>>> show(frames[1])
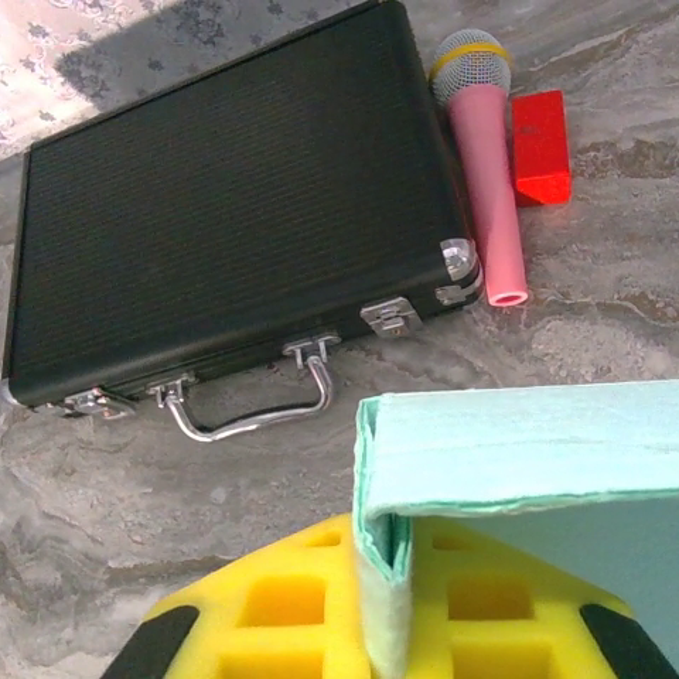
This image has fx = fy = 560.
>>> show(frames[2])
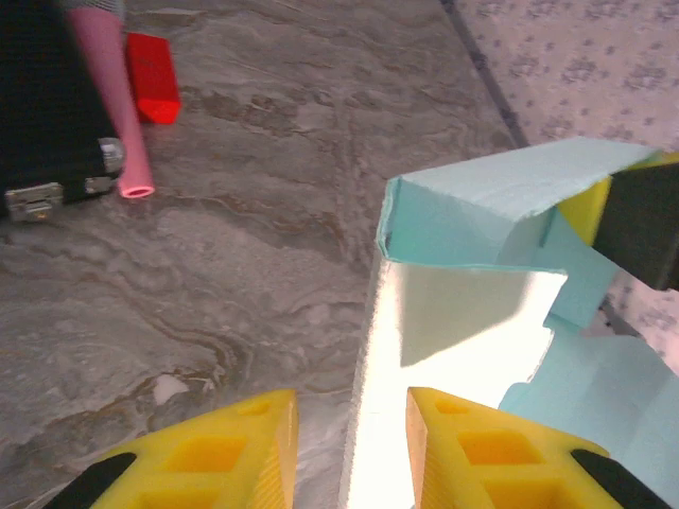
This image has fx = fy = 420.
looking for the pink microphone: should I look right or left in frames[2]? left
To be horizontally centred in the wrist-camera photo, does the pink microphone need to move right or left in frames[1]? left
